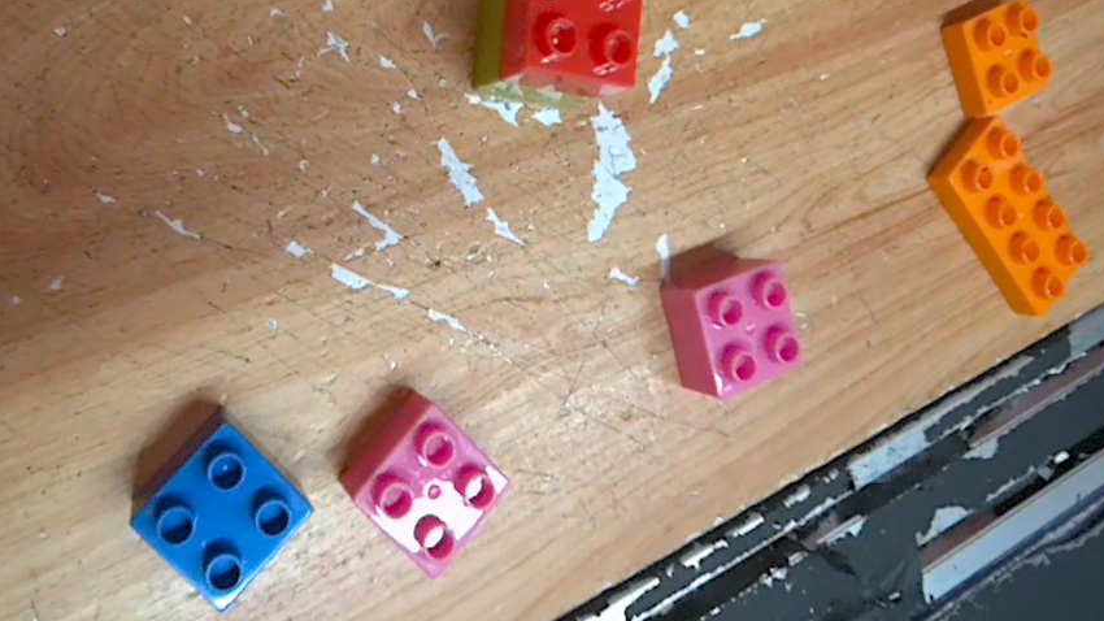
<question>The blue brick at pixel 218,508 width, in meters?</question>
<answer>Something like 0.033 meters.</answer>
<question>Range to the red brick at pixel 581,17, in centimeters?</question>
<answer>Its depth is about 22.4 centimeters.</answer>
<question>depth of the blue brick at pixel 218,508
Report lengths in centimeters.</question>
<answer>21.4 centimeters or so.</answer>
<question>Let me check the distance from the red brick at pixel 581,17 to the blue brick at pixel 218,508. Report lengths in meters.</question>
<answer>Close to 0.146 meters.</answer>
